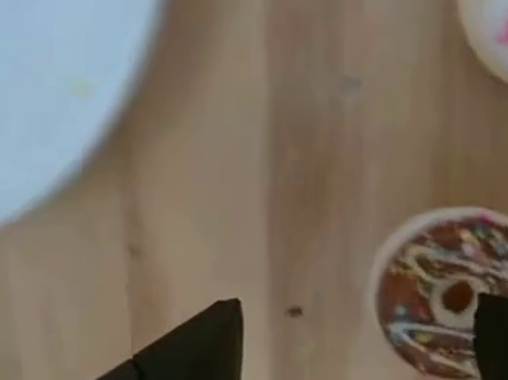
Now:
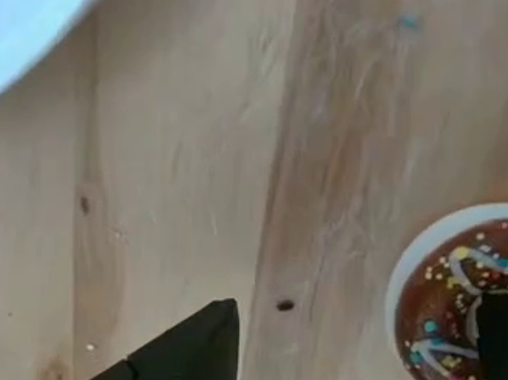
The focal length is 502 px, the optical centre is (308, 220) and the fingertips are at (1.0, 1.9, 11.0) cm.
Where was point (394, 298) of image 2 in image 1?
[373, 293]
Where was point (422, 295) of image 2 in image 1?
[391, 287]
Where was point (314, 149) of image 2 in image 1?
[297, 185]
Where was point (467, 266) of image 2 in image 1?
[420, 260]
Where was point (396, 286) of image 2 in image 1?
[374, 283]
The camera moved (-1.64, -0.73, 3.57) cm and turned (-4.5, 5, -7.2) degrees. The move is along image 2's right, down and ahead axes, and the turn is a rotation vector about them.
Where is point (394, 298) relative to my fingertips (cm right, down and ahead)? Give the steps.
Same point in image 1: (373, 293)
Lens distortion: small
Without the rotation = (373, 293) rotated by (4.5, -5, 7.2) degrees = (322, 258)
Disparity in x = 322 - 394 = -72 px
Pixels from centre = 322 - 308 = 14 px
Depth = (focal length × move right - pixels from centre × move ahead) / disparity = (502 × (-1.64) - 14 × 3.57) / (-72) = (-823.28 - 49.98) / (-72) = -873.26 / (-72) = 12.1 cm
Right of the camera = (x - centre x) × depth / focal length = (394 - 308) × 12.1 / 502 = 2.1 cm
Down from the camera = (y - centre y) × depth / focal length = (298 - 220) × 12.1 / 502 = 1.9 cm
From the fingertips = (right, down, depth) - fingertips = (2.1, 1.9, 12.1) - (1.0, 1.9, 11.0) = (1.1, 0.0, 1.1) cm
Would the fingertips close on that exact spot? maybe
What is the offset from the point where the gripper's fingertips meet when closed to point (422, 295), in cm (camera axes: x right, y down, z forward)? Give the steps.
Same point in image 1: (391, 287)
Lens distortion: small
Without the rotation = (391, 287) rotated by (4.5, -5, 7.2) degrees = (340, 254)
Disparity in x = 340 - 422 = -82 px
Pixels from centre = 340 - 308 = 32 px
Depth = (focal length × move right - pixels from centre × move ahead) / disparity = (502 × (-1.64) - 32 × 3.57) / (-82) = (-823.28 - 114.24) / (-82) = -937.52 / (-82) = 11.4 cm
Right of the camera = (x - centre x) × depth / focal length = (422 - 308) × 11.4 / 502 = 2.6 cm
Down from the camera = (y - centre y) × depth / focal length = (295 - 220) × 11.4 / 502 = 1.7 cm
From the fingertips = (right, down, depth) - fingertips = (2.6, 1.7, 11.4) - (1.0, 1.9, 11.0) = (1.6, -0.2, 0.4) cm
Would the fingertips close on that exact spot? yes
